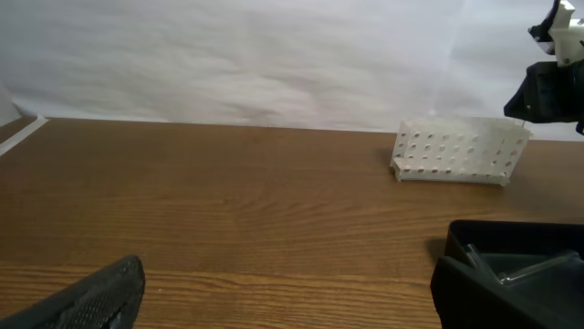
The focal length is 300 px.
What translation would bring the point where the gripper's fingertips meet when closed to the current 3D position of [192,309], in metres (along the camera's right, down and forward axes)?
(-0.087, 0.096, 0.172)

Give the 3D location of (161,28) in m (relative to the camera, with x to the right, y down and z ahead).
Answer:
(-0.232, -0.253, 0.544)

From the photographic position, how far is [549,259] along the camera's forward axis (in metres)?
0.329

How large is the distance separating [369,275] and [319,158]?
0.251 m

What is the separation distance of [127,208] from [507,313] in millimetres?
414

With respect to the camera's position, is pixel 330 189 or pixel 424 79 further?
pixel 424 79

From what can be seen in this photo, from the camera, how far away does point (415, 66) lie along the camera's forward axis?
22.21 inches

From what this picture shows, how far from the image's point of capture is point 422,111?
61.1cm

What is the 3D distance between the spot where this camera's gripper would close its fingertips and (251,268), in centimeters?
22.9

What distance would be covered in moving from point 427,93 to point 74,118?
0.746m

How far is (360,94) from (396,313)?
1.415 feet

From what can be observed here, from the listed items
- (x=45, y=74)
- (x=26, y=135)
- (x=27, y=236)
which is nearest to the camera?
(x=27, y=236)

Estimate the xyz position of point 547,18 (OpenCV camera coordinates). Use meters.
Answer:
(0.317, -0.177, 0.356)

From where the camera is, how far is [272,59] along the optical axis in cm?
56.8

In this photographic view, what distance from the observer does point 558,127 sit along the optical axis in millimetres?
621

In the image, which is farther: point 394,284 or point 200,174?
point 200,174

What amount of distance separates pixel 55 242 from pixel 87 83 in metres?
0.400

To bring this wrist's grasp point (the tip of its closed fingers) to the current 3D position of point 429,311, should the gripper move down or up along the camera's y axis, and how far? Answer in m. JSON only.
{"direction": "down", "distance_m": 0.101}

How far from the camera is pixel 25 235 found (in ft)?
1.110

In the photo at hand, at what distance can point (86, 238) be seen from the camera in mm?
339

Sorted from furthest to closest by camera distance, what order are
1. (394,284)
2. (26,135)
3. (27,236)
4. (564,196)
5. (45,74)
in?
(45,74)
(26,135)
(564,196)
(27,236)
(394,284)

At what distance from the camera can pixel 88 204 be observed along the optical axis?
391 mm

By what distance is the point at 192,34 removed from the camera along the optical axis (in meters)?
0.547

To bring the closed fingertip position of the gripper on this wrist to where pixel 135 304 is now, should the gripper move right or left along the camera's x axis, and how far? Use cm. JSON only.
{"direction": "left", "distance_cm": 4.8}

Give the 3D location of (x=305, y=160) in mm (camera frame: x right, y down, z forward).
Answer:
(32, -8, 514)

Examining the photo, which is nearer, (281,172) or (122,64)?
(281,172)

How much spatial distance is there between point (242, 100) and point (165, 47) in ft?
0.573
